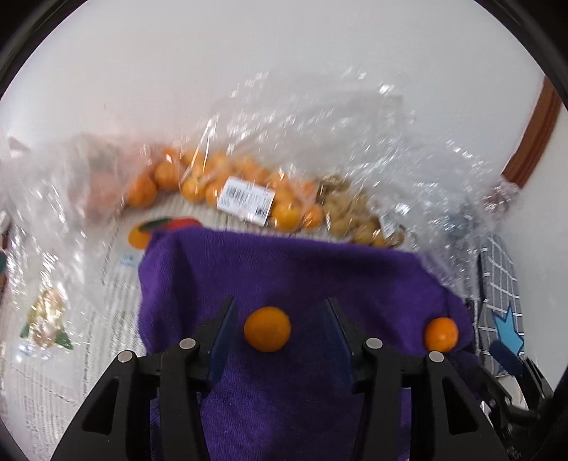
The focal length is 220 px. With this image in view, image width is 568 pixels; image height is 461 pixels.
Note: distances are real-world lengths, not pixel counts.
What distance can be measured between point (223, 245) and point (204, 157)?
0.382 ft

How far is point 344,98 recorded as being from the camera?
0.209 meters

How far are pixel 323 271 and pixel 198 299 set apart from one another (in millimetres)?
118

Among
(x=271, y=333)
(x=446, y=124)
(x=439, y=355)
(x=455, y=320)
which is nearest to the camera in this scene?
(x=439, y=355)

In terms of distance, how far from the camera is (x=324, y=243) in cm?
20.0

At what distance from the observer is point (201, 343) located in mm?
76

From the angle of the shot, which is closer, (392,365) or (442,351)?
(392,365)

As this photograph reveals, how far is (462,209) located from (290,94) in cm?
26.0

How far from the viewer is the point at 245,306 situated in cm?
17.8

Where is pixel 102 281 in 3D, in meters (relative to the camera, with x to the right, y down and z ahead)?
(-0.169, 0.034, 0.155)

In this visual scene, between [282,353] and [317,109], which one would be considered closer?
[282,353]

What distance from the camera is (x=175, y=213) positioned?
8.92 inches

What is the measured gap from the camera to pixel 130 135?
238 mm

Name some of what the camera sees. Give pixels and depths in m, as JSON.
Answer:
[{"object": "white barcode label", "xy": [246, 200], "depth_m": 0.227}]

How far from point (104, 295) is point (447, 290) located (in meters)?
0.378

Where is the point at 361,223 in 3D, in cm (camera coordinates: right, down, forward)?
(9.4, -2.7, 24.3)

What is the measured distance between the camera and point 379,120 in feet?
0.744

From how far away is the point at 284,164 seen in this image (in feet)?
0.804
